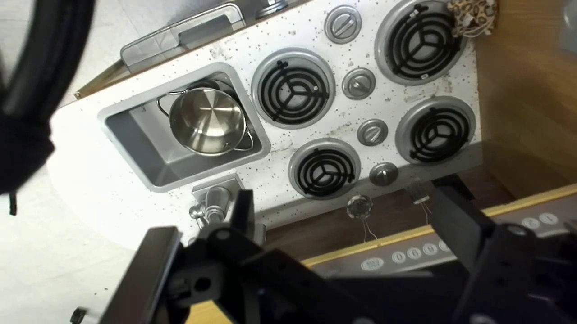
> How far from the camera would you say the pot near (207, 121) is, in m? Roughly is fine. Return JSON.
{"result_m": 0.57}
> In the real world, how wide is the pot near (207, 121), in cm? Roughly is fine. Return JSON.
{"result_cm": 13}
